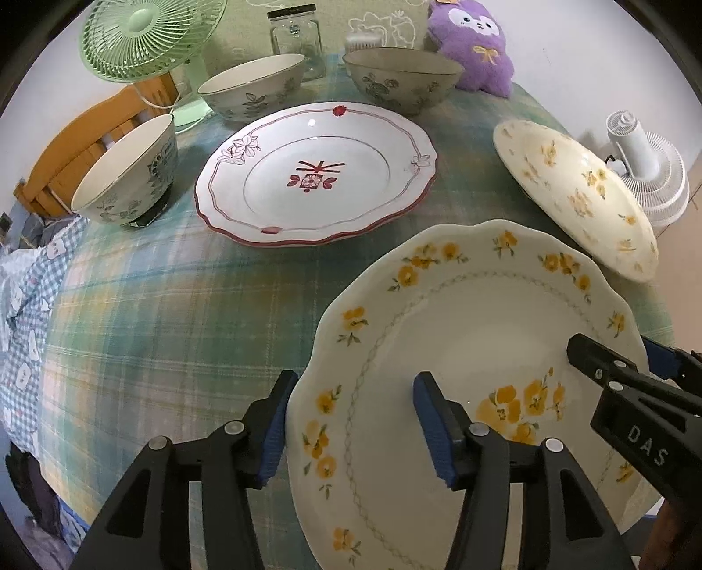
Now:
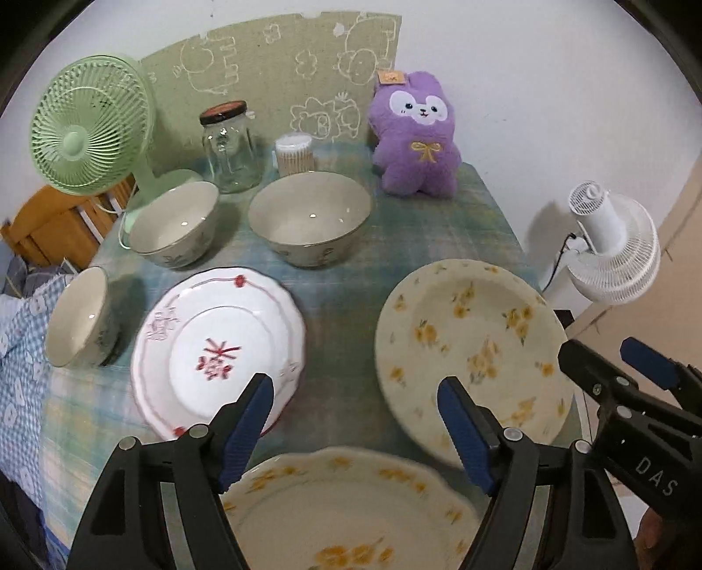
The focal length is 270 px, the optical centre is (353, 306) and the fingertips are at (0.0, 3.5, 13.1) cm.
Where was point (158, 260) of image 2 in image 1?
[236, 102]
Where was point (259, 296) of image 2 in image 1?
[364, 121]
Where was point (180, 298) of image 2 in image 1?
[264, 129]
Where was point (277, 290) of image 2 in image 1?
[385, 112]
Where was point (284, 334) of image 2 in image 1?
[401, 142]
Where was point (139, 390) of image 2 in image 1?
[207, 202]
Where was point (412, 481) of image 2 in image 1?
[577, 273]
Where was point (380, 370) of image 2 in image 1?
[511, 169]
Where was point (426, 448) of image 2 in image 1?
[577, 239]
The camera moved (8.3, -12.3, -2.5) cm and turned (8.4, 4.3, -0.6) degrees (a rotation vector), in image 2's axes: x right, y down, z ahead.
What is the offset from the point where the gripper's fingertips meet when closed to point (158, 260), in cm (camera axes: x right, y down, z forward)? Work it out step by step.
In image 1: (236, 102)
Lens distortion: too large to triangulate
Depth by eye ≈ 23.1 cm
Right of the camera ≈ -20.9 cm
Down from the camera ≈ -4.9 cm
From the fingertips = (right, down, depth) − fingertips = (-20.9, -4.9, 23.1) − (0.0, 3.5, 13.1) = (-20.9, -8.4, 10.0) cm
If I closed now, would that point be between the fingertips? no
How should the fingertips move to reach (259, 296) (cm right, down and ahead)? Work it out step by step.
In image 1: (364, 121)
Lens distortion: too large to triangulate
Depth by eye ≈ 24.1 cm
Right of the camera ≈ -8.8 cm
Down from the camera ≈ -0.9 cm
From the fingertips = (right, down, depth) − fingertips = (-8.8, -0.9, 24.1) − (0.0, 3.5, 13.1) = (-8.8, -4.4, 11.0) cm
If I closed now, would that point be between the fingertips? no
